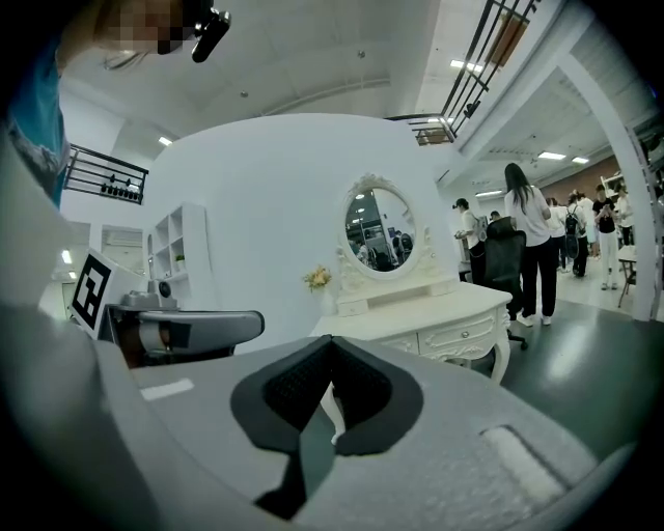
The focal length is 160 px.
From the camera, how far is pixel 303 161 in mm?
1064

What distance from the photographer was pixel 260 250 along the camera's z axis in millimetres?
1140

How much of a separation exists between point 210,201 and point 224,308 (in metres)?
1.03

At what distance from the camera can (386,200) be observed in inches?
38.37

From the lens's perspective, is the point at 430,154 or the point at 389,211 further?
the point at 430,154

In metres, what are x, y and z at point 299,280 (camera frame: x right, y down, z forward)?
(-0.225, 0.129, 1.075)

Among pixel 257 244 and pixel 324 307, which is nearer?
pixel 324 307

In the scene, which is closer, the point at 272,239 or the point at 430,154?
the point at 272,239

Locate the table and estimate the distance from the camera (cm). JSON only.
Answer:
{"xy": [442, 315], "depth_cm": 55.8}

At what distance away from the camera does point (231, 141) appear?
1.22 meters

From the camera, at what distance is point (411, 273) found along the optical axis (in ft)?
3.00

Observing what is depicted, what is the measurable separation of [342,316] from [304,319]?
337 mm

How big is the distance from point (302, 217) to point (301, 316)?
70.5 cm

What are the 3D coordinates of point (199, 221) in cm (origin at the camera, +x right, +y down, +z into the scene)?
(-123.7, -38.1, 119.6)

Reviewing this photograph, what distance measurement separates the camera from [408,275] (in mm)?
920

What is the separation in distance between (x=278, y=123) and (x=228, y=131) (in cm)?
68.4

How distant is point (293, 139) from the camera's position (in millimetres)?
1082

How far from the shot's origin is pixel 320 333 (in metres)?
0.71
